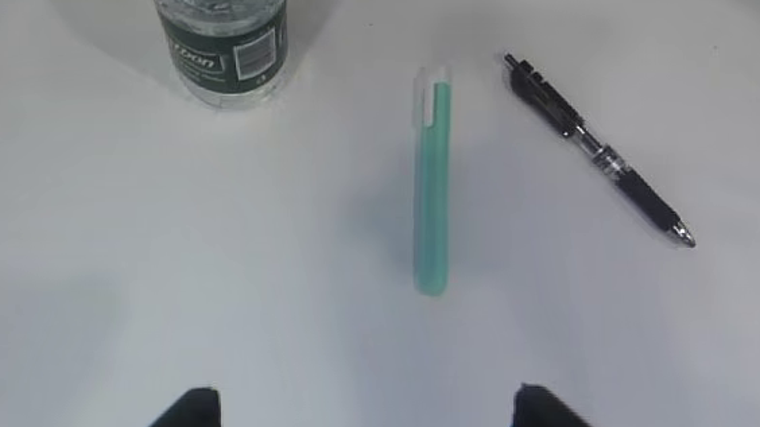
For this image, determine the depth of the tabletop near (125,298). Report lengths in inches. Digits only.
13.2

need width of the green knife near (433,182)
Report lengths in inches. Digits only.
0.7

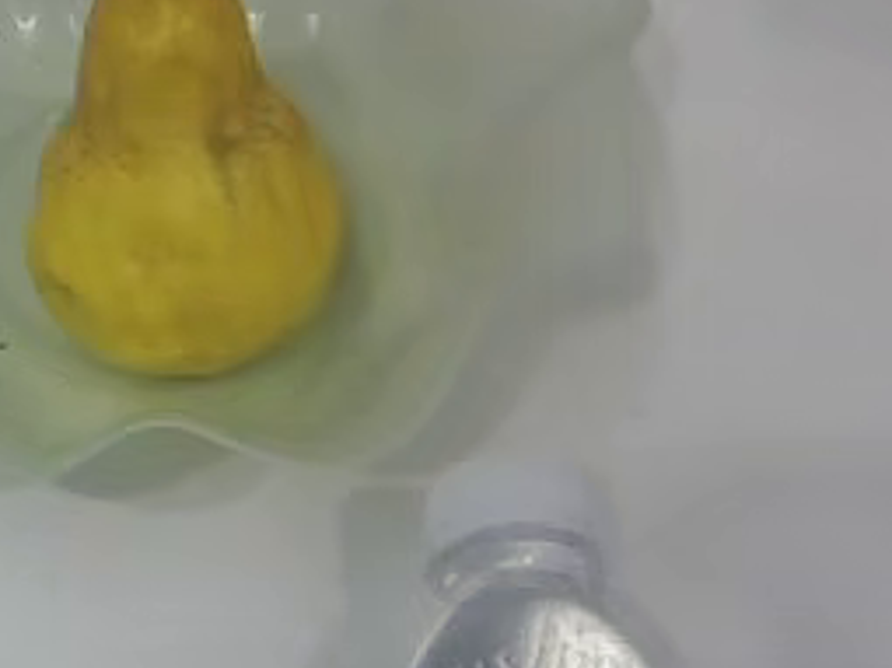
For this image, determine the depth of the pear near (180,208). Report lengths in inches. Digits only.
13.4

need width of the pear near (180,208)
Report lengths in inches. Digits only.
2.3

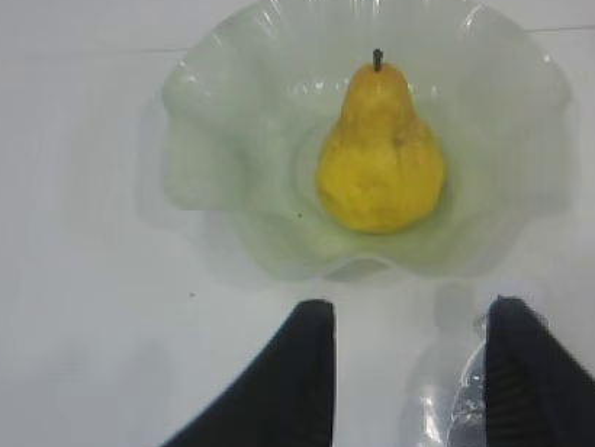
For this image, determine the depth of the pear near (378,151). Report lengths in inches. Digits only.
13.6

